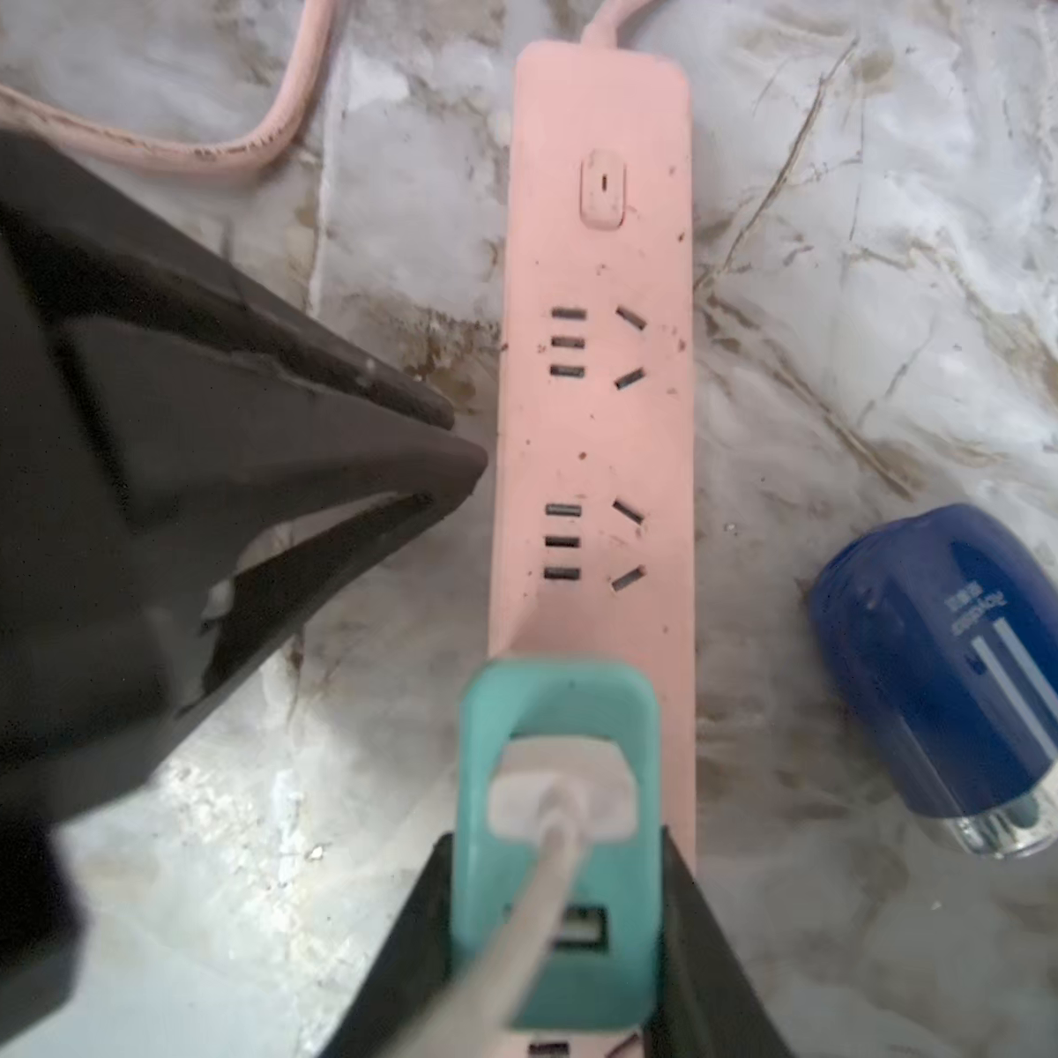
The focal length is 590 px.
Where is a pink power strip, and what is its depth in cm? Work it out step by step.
Pixel: (593, 556)
Edge pixels: (498, 452), (692, 451)
Span in the image = √((692 - 498)² + (452 - 451)²) = 194 px
Physical span ≈ 4.2 cm
Distance from the camera = focal length · physical span / span in the image = 590 · 4.2 / 194 = 12.8 cm
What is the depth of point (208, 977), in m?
0.131
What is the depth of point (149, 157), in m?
0.152
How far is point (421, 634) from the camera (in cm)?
14.6
